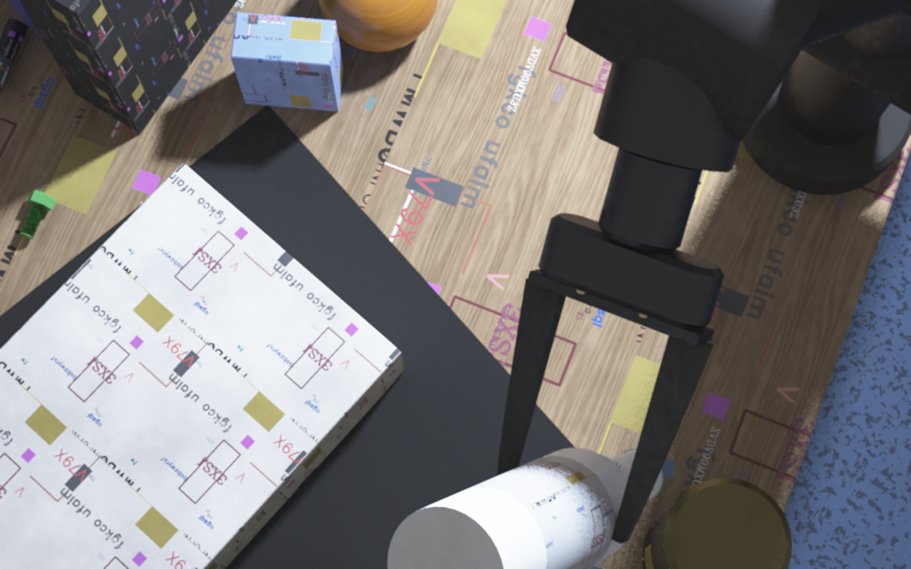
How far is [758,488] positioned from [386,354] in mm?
239

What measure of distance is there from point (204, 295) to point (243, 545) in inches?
6.31

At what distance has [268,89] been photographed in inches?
42.04

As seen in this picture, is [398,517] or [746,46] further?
[398,517]

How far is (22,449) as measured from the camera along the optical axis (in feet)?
3.20

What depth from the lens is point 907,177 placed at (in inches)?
68.08

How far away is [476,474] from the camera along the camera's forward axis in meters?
1.03

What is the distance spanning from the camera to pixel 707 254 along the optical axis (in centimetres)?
107.3

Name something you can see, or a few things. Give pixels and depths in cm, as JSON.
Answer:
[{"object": "bottle", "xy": [525, 517], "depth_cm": 72.1}]

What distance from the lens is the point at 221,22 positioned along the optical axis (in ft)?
3.65

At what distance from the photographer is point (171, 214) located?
1.01m

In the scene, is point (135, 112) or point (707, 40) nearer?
point (707, 40)

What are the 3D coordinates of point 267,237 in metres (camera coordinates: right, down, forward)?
(-0.119, -0.030, 1.010)

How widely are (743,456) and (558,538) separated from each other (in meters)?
0.33

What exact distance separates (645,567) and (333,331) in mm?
245

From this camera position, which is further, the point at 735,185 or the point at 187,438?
the point at 735,185

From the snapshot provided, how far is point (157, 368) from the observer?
98.8cm

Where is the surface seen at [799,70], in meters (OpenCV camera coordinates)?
(0.217, -0.135, 1.008)
